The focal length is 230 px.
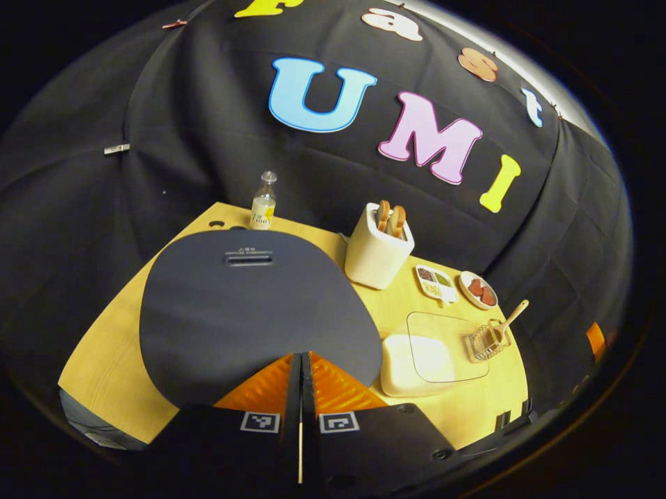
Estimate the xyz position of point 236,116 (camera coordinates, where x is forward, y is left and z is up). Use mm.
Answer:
(526, 279, 478)

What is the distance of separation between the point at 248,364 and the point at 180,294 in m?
0.084

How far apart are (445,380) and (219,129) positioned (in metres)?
0.966

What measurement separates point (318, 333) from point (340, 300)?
0.043 m

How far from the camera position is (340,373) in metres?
0.111

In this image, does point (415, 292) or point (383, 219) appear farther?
point (415, 292)

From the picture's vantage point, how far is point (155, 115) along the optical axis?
1.425 ft

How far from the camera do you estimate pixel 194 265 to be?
0.542 feet

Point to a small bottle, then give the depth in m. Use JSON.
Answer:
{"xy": [263, 202], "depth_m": 0.516}

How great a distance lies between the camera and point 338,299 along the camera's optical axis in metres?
0.190

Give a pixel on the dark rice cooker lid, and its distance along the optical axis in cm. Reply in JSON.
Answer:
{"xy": [245, 312], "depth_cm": 15.2}

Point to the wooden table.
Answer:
[100, 360]

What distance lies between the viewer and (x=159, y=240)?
2.255ft

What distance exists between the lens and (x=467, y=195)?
706 mm

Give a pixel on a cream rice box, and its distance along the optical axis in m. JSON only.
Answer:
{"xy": [419, 357], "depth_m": 0.388}

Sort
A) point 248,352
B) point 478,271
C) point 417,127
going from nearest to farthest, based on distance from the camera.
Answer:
point 248,352
point 417,127
point 478,271

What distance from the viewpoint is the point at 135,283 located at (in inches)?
12.42

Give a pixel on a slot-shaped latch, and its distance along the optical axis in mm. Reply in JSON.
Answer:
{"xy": [249, 258], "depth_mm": 191}

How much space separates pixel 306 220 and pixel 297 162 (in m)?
0.225

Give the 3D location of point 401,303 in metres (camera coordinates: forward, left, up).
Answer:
(0.558, -0.186, -0.162)

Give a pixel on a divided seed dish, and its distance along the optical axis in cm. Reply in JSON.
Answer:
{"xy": [436, 282], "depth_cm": 68.9}

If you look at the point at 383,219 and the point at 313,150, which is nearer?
the point at 383,219

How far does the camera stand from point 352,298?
19.6 cm
